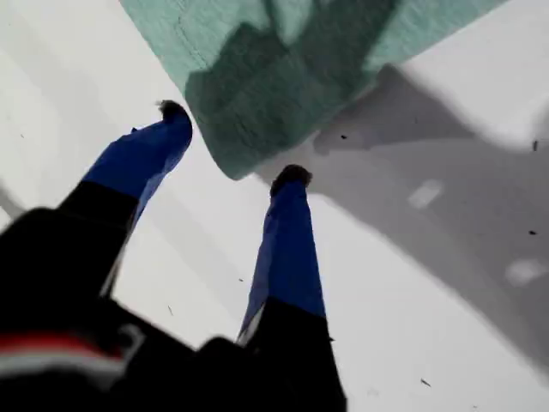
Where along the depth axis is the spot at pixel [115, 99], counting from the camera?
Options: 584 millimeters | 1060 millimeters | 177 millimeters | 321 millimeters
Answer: 177 millimeters
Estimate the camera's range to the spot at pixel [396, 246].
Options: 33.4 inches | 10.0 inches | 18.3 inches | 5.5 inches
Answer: 5.5 inches
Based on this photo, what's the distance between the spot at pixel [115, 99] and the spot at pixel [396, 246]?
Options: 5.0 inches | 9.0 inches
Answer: 5.0 inches
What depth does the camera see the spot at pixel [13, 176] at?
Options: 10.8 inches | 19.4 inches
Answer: 10.8 inches
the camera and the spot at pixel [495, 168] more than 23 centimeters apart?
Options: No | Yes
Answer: No
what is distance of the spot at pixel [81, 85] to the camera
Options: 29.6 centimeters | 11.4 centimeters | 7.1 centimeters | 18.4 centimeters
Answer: 18.4 centimeters
